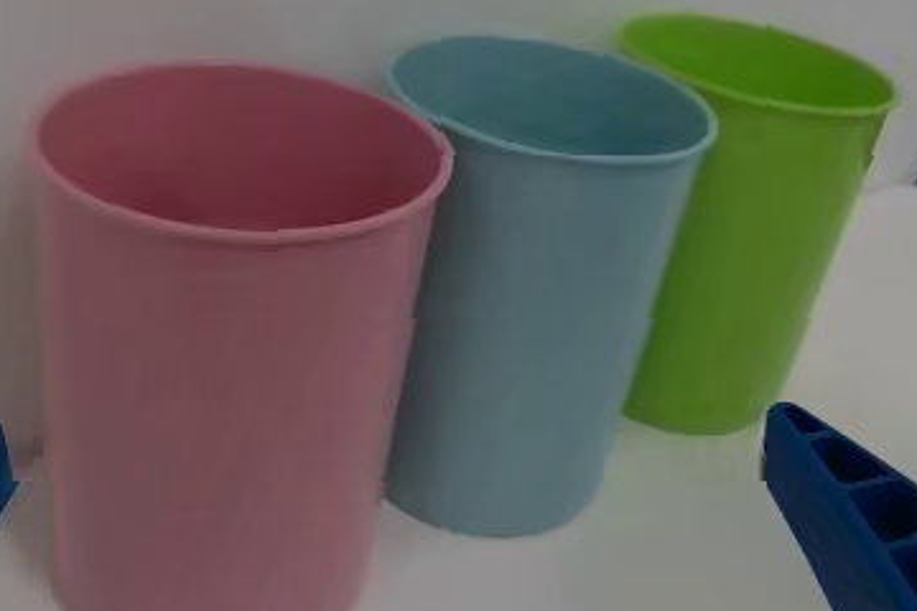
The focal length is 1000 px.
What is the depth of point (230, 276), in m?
0.340
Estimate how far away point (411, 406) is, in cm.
50.4
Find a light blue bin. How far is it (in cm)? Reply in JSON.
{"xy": [564, 210], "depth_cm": 43.8}
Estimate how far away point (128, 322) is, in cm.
35.3
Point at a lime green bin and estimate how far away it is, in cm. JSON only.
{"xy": [745, 271], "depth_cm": 56.9}
